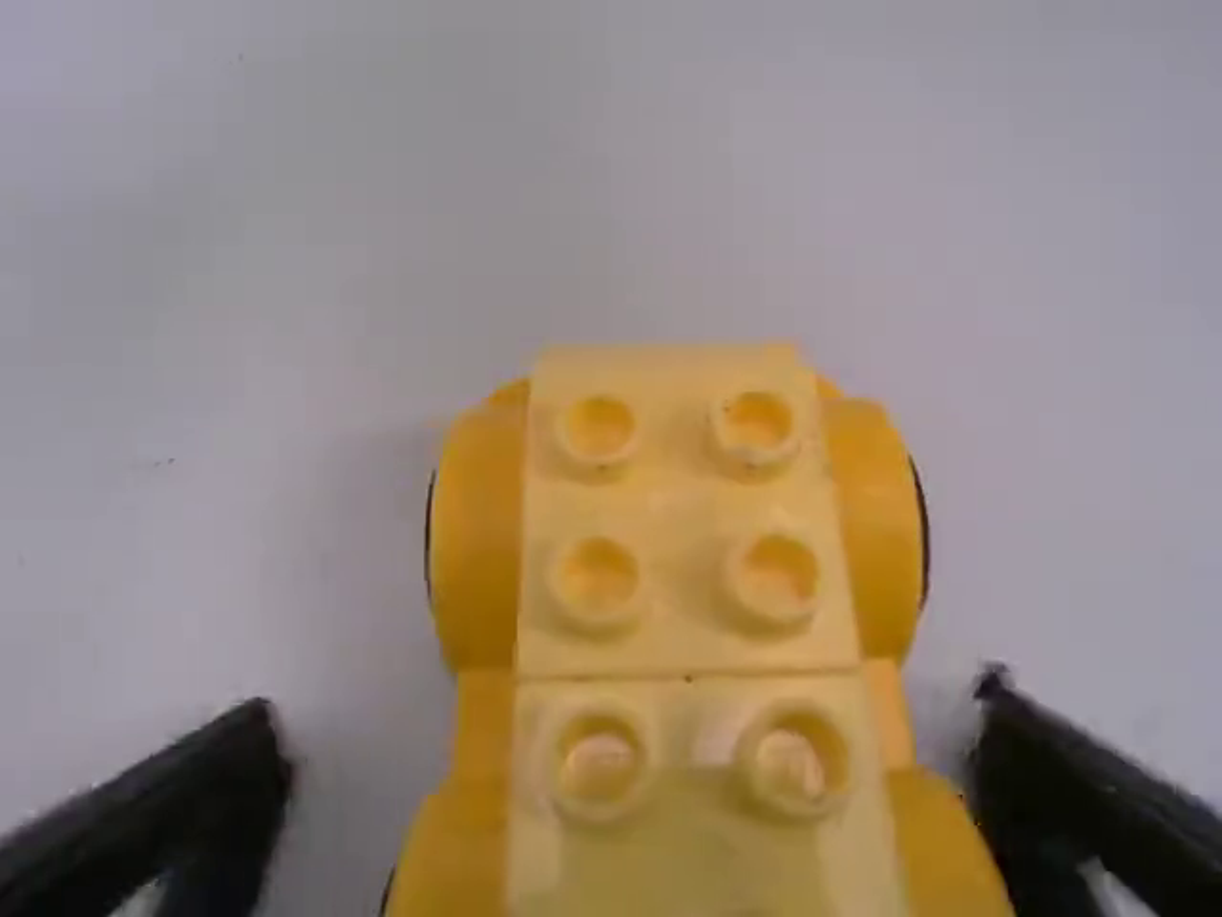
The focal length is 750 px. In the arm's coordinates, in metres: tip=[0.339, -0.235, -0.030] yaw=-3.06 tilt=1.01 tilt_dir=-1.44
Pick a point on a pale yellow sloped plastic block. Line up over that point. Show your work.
Pale yellow sloped plastic block: at (684, 554)
Where the gripper would land: (631, 736)
Error right in the image ≈ 0.008 m
Error up in the image ≈ 0.008 m
Image right, in the arm's axes = (cos(yaw), sin(yaw)) = (cos(-3.06), sin(-3.06)) = (-0.997, -0.082)
Image up, in the arm's axes = (-sin(yaw), cos(yaw)) = (0.082, -0.997)
Move = error right × image right + error up × image up = 0.008 × (-0.997, -0.082) + 0.008 × (0.082, -0.997) = (-0.007, -0.009) m
Target = tip + move = (0.339, -0.235) + (-0.007, -0.009) = (0.332, -0.244) m
Length of the move = √((-0.007)² + (-0.009)²) = 0.011 m
Lined up already (within 0.02 m)? 0.011 < 0.02, so yes
